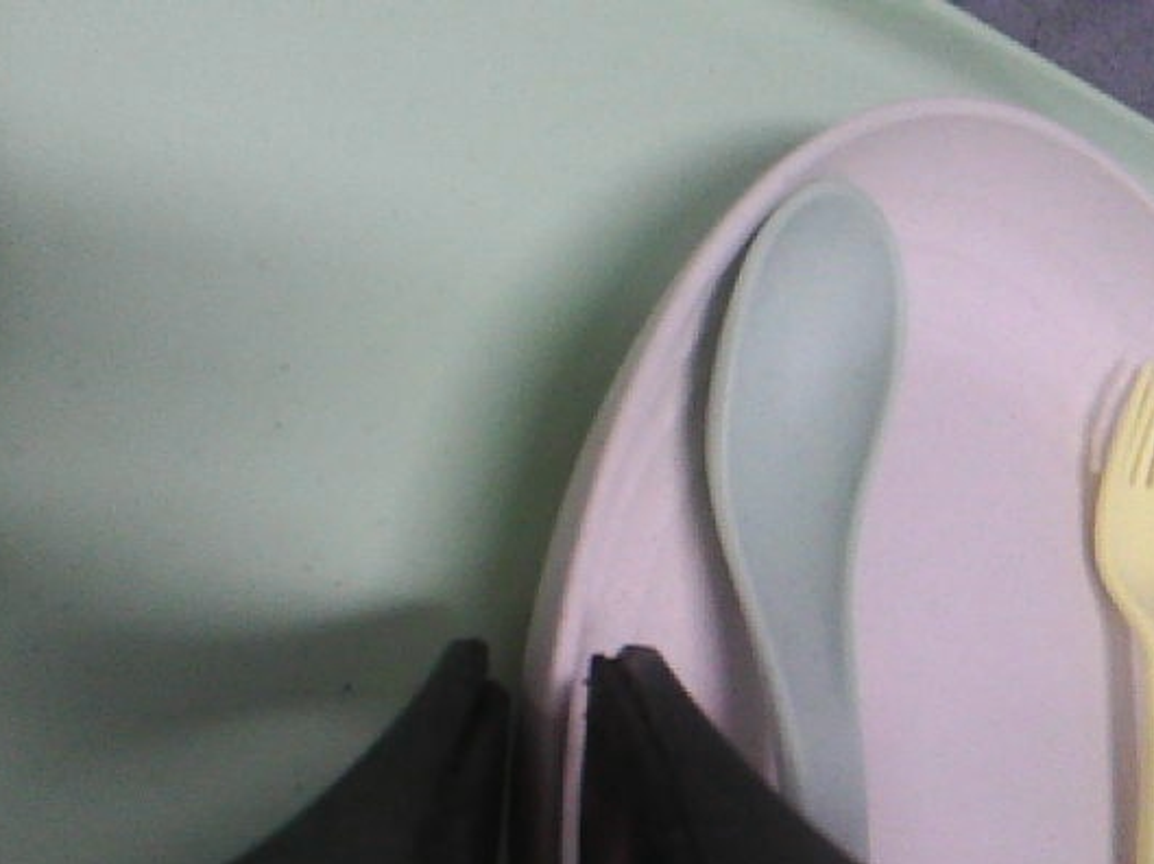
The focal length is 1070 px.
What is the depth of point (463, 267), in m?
0.145
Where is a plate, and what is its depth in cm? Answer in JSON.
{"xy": [1052, 278], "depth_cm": 21.2}
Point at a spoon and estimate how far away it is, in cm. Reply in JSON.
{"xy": [814, 317], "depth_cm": 16.4}
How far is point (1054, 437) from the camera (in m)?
0.220
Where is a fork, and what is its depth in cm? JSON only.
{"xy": [1133, 492], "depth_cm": 22.6}
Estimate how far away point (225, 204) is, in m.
0.126
